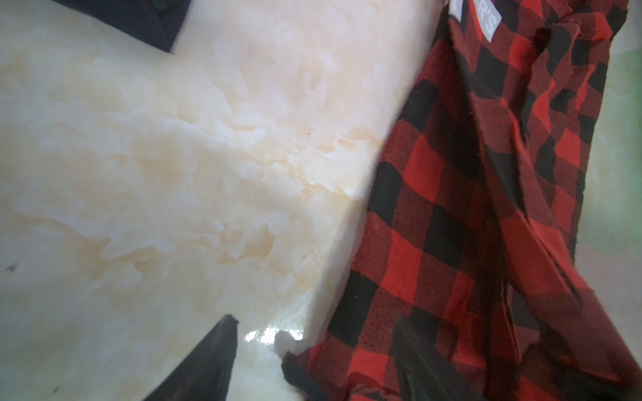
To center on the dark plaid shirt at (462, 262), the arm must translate right.
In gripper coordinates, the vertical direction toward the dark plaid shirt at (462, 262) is down.
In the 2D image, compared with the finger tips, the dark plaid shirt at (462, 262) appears higher.
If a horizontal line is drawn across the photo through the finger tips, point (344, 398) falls below it.
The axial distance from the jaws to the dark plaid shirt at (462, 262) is 8.8 cm.
